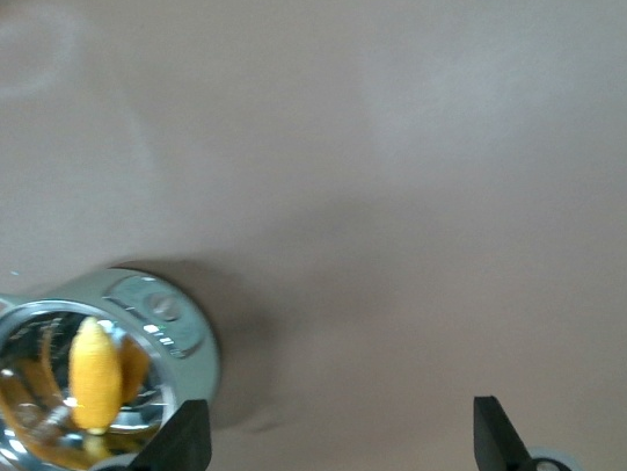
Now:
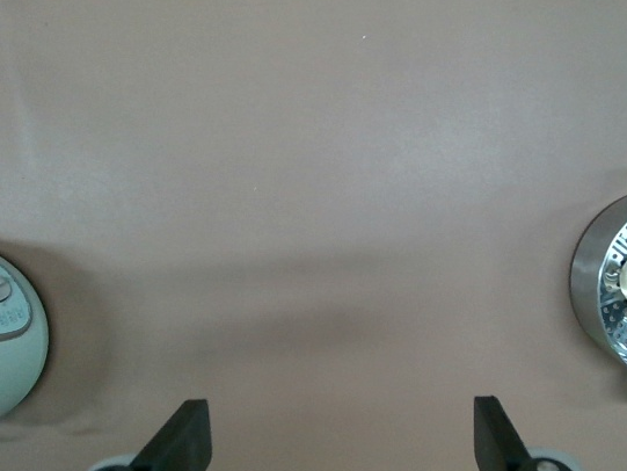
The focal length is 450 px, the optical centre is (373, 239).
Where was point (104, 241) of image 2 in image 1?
[247, 241]
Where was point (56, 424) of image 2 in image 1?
[237, 424]
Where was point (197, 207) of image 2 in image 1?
[334, 186]
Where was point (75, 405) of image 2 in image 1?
[252, 404]
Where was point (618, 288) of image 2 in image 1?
out of view
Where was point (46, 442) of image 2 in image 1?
[233, 442]
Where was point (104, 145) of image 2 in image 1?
[227, 142]
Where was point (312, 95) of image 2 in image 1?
[435, 40]
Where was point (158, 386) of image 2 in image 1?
[328, 372]
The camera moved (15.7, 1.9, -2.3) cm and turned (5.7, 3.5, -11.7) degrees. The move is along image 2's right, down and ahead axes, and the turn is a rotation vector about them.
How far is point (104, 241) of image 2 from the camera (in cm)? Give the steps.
Same point in image 1: (247, 241)
Lens distortion: small
With the camera's turn undone = (247, 241) rotated by (-5.7, -3.5, 11.7) degrees = (214, 257)
Parallax in x = 214 - 104 = 110 px
Pixels from centre = 214 - 373 = -159 px
Depth = (focal length × move right - pixels from centre × move ahead) / parallax = (450 × 15.7 - (-159) × (-2.3)) / 110 = (7065 - 365.7) / 110 = 6699.3 / 110 = 60.9 cm
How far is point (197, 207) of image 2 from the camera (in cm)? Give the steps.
Same point in image 1: (334, 186)
Lens distortion: small
With the camera's turn undone = (334, 186) rotated by (-5.7, -3.5, 11.7) degrees = (314, 221)
Parallax in x = 314 - 197 = 117 px
Pixels from centre = 314 - 373 = -59 px
Depth = (focal length × move right - pixels from centre × move ahead) / parallax = (450 × 15.7 - (-59) × (-2.3)) / 117 = (7065 - 135.7) / 117 = 6929.3 / 117 = 59.2 cm
